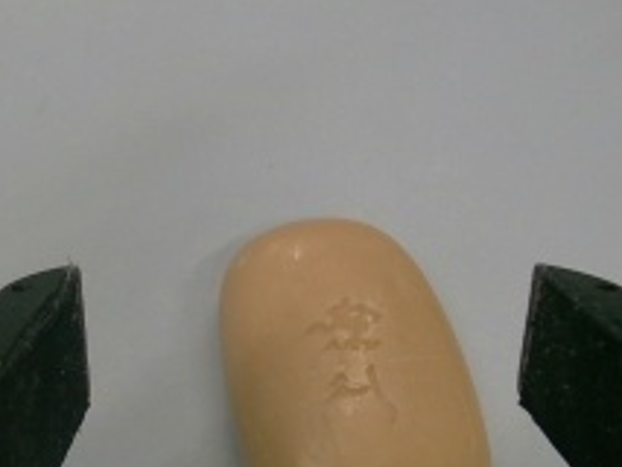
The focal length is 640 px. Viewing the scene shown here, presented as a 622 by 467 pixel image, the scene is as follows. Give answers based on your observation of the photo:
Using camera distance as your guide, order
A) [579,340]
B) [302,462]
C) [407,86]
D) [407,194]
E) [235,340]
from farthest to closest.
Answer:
[407,86] → [407,194] → [235,340] → [302,462] → [579,340]

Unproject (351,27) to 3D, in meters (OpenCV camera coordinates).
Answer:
(0.015, -0.078, 0.248)

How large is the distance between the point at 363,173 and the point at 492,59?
0.08 meters

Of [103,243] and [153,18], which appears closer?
[103,243]

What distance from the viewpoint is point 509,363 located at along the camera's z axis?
0.586 feet

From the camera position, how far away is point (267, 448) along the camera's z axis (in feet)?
0.45

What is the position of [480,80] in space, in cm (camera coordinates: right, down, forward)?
(6.0, -5.5, 23.9)

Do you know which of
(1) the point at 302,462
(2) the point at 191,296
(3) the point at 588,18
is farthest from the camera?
(3) the point at 588,18

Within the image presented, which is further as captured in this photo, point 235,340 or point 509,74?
point 509,74

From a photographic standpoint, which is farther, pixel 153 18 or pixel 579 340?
pixel 153 18

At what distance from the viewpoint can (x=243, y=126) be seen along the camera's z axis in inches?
8.43

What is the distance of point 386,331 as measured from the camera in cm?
15.1

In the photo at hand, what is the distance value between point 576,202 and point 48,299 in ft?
0.58

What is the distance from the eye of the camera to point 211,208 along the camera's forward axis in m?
0.20

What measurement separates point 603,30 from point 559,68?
3.2cm

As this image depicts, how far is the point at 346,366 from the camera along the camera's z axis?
144 millimetres

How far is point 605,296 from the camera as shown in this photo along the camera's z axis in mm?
90

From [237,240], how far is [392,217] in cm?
4.9

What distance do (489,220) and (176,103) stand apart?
0.11 meters

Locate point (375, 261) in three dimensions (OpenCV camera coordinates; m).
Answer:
(0.016, 0.007, 0.164)

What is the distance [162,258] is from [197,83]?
0.237 ft

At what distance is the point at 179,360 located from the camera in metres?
0.17

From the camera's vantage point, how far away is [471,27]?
0.26 meters
